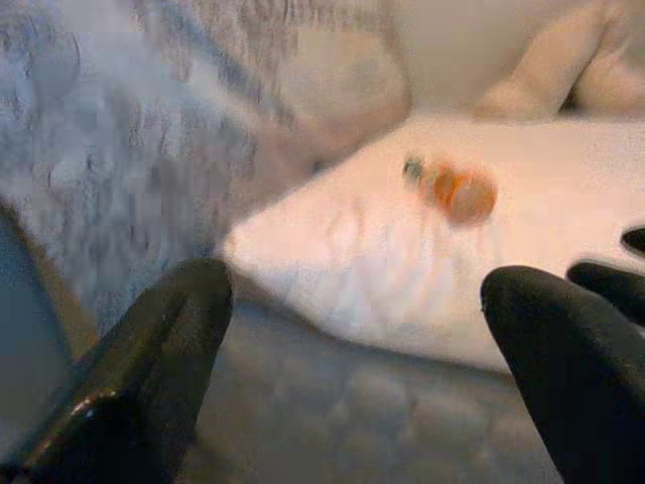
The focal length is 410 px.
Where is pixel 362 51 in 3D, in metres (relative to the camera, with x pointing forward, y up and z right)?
(0.920, 0.425, 0.082)

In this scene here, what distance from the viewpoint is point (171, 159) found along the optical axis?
1.332 ft

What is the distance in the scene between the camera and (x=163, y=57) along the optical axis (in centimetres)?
42.2

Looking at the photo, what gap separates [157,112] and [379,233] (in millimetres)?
259

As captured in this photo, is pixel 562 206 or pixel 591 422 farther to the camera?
pixel 562 206

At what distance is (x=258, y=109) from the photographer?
0.533m

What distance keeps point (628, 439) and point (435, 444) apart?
0.400 m

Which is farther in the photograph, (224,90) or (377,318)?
(224,90)

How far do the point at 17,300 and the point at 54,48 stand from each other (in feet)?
0.737

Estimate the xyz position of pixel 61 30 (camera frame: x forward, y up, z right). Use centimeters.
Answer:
(35.6, 18.3, -22.6)

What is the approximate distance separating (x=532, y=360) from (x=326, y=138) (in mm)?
654

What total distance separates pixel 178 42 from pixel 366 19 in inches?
25.65

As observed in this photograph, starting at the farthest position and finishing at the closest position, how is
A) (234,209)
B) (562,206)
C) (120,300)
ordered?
(562,206) > (234,209) > (120,300)

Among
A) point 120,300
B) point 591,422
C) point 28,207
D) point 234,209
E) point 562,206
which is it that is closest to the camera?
point 591,422

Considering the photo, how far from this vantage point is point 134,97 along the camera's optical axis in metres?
0.387

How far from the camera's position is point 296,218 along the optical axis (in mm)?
489

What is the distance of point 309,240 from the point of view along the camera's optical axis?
1.467 ft

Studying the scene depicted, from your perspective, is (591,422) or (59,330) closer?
(591,422)

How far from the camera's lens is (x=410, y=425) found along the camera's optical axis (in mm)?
410

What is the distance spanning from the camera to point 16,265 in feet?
1.216

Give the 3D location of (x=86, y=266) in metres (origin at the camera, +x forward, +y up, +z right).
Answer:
(0.346, -0.020, -0.200)

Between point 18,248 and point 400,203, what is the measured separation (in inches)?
15.80

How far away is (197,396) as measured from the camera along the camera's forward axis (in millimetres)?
80
